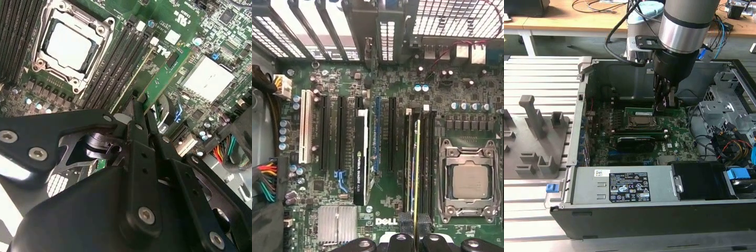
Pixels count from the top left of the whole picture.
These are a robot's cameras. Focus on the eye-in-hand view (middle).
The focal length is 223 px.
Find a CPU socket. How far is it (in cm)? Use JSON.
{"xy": [469, 183], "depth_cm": 26.8}
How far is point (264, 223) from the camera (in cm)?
20.5
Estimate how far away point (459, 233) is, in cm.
27.2
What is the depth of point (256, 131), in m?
0.233
